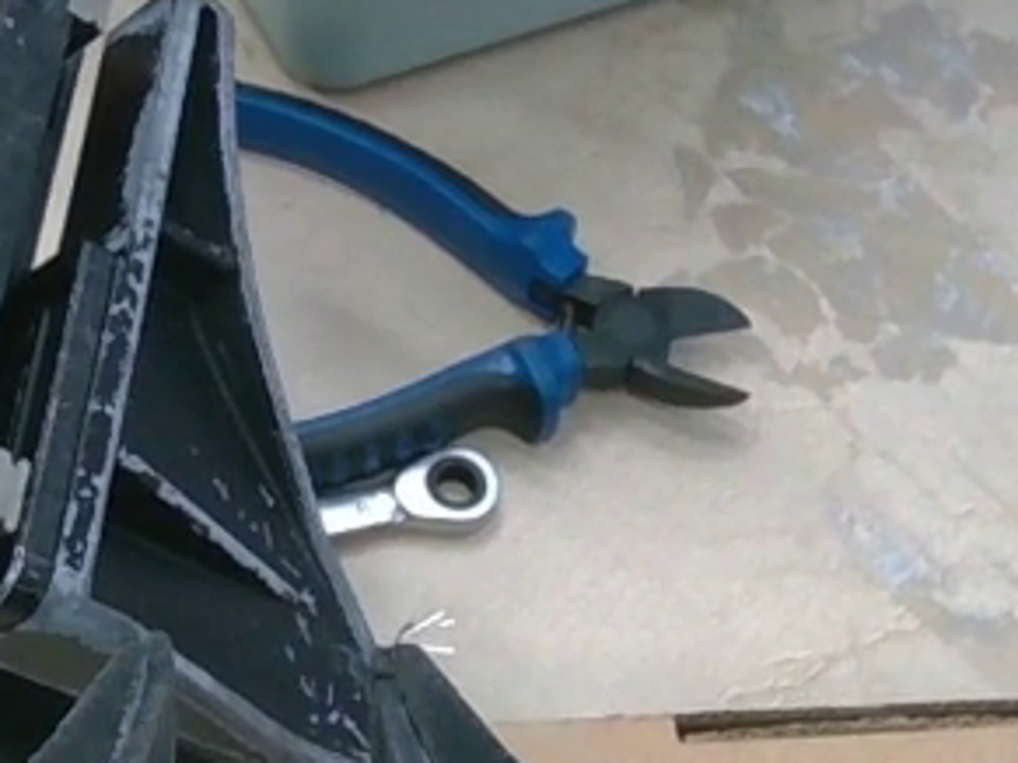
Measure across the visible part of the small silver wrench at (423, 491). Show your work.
Actual span ≈ 3.3 cm
Edges: (343, 494), (497, 490)
Span in pixels = √((497 - 343)² + (494 - 490)²) = 154 px
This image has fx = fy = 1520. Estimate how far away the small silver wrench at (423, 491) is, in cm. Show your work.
Depth = focal length × actual span / span in pixels = 1520 × 3.3 / 154 = 32.6 cm
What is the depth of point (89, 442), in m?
0.18
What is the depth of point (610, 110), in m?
0.40
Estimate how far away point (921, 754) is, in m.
0.23
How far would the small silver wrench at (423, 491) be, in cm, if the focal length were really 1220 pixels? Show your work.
Depth = focal length × actual span / span in pixels = 1220 × 3.3 / 154 = 26.1 cm
